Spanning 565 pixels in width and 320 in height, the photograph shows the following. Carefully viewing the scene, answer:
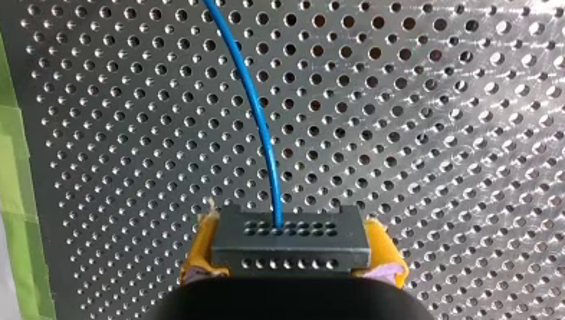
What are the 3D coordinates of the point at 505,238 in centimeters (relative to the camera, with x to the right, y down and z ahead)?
(17.4, 6.2, 33.7)

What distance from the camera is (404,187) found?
13.25 inches

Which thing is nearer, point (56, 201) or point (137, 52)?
point (137, 52)

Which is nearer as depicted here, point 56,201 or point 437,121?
point 437,121

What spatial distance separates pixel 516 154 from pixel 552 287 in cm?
12.3

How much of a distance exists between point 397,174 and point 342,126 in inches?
2.23

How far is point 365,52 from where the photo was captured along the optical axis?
0.304m

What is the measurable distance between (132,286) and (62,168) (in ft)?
0.435

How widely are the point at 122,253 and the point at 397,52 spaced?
0.305 meters

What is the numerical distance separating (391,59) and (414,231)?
0.140 meters

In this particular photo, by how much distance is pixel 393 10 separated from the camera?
0.292 metres

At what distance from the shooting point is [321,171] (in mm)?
345

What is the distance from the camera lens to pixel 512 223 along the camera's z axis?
0.331m

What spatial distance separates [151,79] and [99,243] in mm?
174

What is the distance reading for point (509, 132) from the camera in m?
0.307

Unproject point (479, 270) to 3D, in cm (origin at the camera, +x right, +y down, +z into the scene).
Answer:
(16.1, 9.0, 35.2)

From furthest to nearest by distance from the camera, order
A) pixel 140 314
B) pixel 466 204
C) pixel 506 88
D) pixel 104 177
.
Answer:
pixel 140 314
pixel 104 177
pixel 466 204
pixel 506 88

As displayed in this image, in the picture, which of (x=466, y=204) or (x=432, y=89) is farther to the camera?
(x=466, y=204)

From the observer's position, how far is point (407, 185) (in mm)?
335

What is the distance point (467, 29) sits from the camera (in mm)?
290

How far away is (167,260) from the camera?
40.7 centimetres

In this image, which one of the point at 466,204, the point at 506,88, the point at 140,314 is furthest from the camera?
the point at 140,314

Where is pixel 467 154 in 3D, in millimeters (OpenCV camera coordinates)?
(136, -4, 318)
